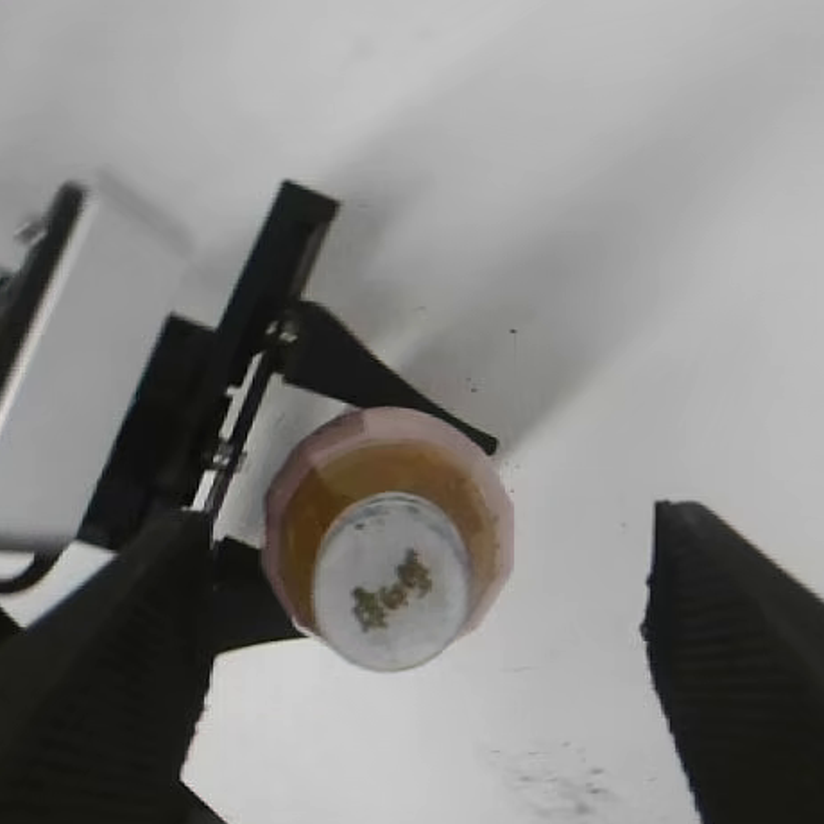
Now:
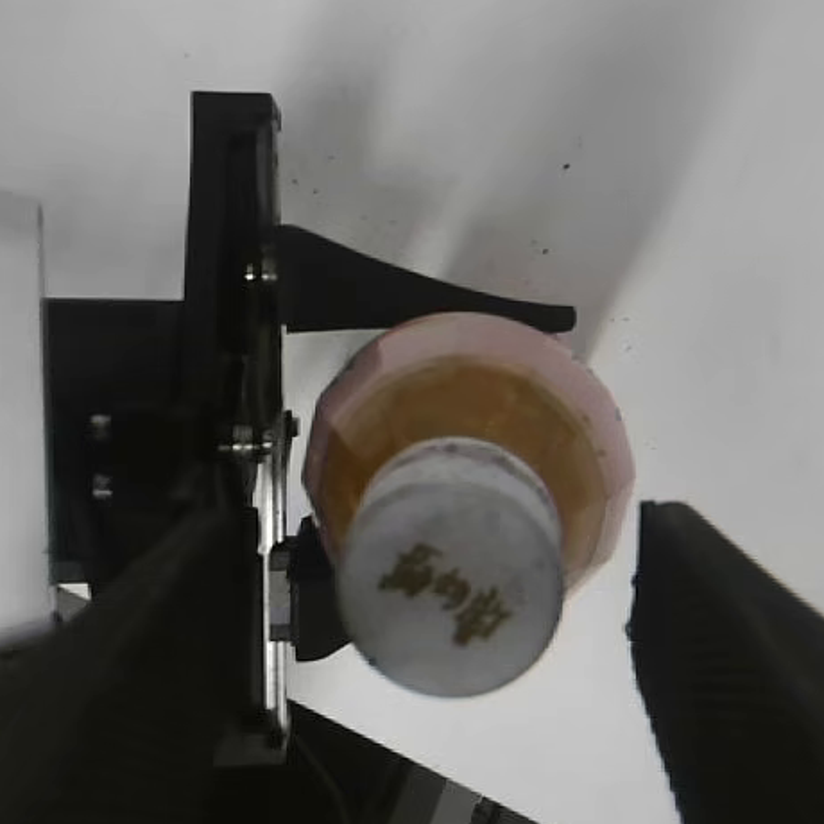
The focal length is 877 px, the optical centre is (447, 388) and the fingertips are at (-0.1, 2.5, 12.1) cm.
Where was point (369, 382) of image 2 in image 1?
[353, 440]
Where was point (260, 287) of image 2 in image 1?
[274, 341]
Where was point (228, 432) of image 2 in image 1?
[213, 444]
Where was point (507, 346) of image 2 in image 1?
[456, 448]
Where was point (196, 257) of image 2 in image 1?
[238, 302]
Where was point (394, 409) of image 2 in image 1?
[367, 464]
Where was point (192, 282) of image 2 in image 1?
[228, 320]
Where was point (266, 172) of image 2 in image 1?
[310, 255]
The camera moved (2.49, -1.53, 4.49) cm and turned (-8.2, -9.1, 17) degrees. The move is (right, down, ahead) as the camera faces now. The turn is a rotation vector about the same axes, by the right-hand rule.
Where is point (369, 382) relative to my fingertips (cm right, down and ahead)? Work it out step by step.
Match in image 1: (353, 440)
Lens distortion: small
With the camera's turn undone = (353, 440) rotated by (8.2, 9.1, -17) degrees = (492, 320)
Shift in x = 492 - 369 = 123 px
Pixels from centre = 492 - 447 = 45 px
Depth = (focal length * move right - pixels from centre * move ahead) / shift = (877 * 2.49 - 45 * 4.49) / 123 = (2183.73 - 202.05) / 123 = 1981.68 / 123 = 16.1 cm
Right of the camera = (x - centre x) * depth / focal length = (369 - 447) * 16.1 / 877 = -1.4 cm
Down from the camera = (y - centre y) * depth / focal length = (382 - 388) * 16.1 / 877 = -0.1 cm
From the fingertips = (right, down, depth) - fingertips = (-1.4, -0.1, 16.1) - (-0.1, 2.5, 12.1) = (-1.3, -2.6, 4.0) cm
Between the fingers? no
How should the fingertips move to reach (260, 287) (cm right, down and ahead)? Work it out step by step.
Match in image 1: (274, 341)
Lens distortion: small
With the camera's turn undone = (274, 341) rotated by (8.2, 9.1, -17) degrees = (388, 249)
Shift in x = 388 - 260 = 128 px
Pixels from centre = 388 - 447 = -59 px
Depth = (focal length * move right - pixels from centre * move ahead) / shift = (877 * 2.49 - (-59) * 4.49) / 128 = (2183.73 - (-264.91)) / 128 = 2448.64 / 128 = 19.1 cm
Right of the camera = (x - centre x) * depth / focal length = (260 - 447) * 19.1 / 877 = -4.1 cm
Down from the camera = (y - centre y) * depth / focal length = (287 - 388) * 19.1 / 877 = -2.2 cm
From the fingertips = (right, down, depth) - fingertips = (-4.1, -2.2, 19.1) - (-0.1, 2.5, 12.1) = (-4.0, -4.7, 7.0) cm
Between the fingers? no
